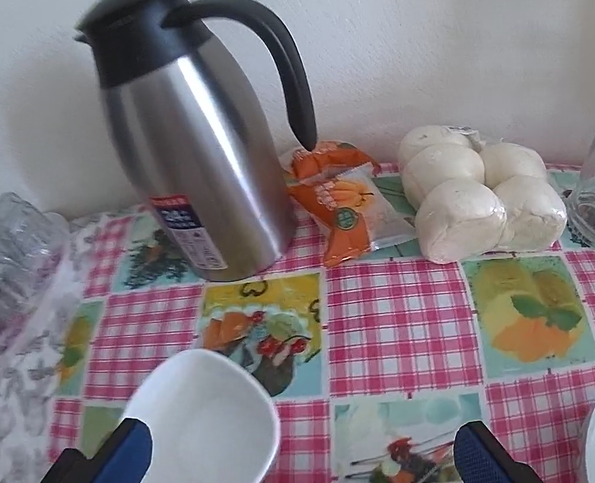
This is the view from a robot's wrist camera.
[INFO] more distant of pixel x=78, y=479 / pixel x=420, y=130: pixel x=420, y=130
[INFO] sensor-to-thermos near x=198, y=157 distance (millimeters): 257
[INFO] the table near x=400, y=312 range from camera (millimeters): 294
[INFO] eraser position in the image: eraser not visible
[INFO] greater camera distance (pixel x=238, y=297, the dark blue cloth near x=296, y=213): not found
